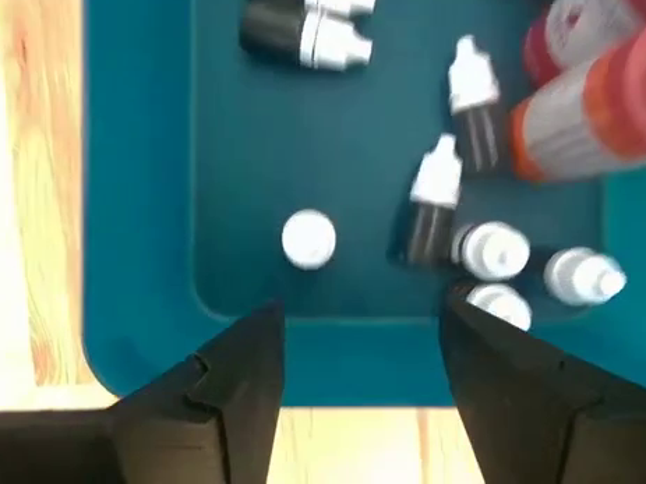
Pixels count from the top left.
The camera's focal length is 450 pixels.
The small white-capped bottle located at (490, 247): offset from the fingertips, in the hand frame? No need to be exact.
0.04m to the right, then 0.00m up, then 0.04m forward
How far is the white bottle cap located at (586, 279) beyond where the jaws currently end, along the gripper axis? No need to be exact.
approx. 0.03m
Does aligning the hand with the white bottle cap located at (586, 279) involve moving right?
yes
